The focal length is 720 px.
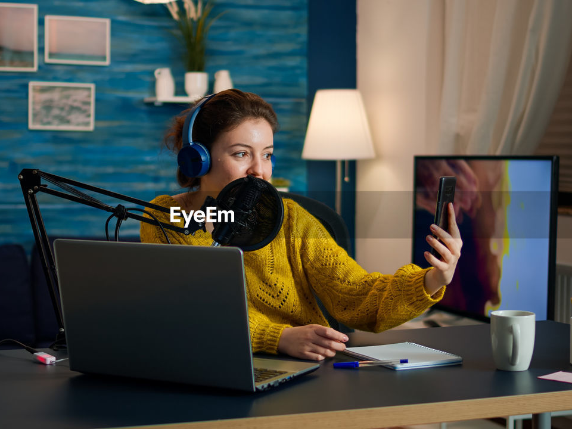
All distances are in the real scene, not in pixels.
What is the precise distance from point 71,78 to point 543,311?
250cm

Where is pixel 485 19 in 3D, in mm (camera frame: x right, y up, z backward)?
(818, 799, -2969)

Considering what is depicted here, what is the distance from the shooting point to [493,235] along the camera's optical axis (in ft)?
7.99

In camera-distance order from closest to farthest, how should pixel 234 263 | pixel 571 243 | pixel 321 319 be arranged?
pixel 234 263 → pixel 321 319 → pixel 571 243

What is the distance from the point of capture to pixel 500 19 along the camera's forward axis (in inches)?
110

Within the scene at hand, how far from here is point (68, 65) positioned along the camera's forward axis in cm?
358

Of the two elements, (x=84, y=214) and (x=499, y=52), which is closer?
(x=499, y=52)

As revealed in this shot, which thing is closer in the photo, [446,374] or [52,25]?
[446,374]

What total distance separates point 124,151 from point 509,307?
7.02 ft

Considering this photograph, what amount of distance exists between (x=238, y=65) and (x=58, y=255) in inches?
113

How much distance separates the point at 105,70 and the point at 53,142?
1.47 ft

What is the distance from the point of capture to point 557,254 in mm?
2741

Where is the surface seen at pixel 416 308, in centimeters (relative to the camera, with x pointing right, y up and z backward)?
(25, -18, -138)

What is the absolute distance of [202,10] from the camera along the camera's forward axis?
3760 millimetres

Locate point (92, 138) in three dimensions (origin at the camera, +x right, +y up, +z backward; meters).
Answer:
(-0.98, 0.39, -3.64)

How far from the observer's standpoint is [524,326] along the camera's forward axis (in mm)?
1198

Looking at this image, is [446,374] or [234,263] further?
[446,374]

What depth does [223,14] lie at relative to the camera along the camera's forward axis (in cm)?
384

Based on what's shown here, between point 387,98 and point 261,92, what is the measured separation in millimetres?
681

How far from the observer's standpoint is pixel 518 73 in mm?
2795

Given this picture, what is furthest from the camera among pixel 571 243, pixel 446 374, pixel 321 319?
pixel 571 243

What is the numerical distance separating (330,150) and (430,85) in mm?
603

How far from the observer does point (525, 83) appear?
2.71m
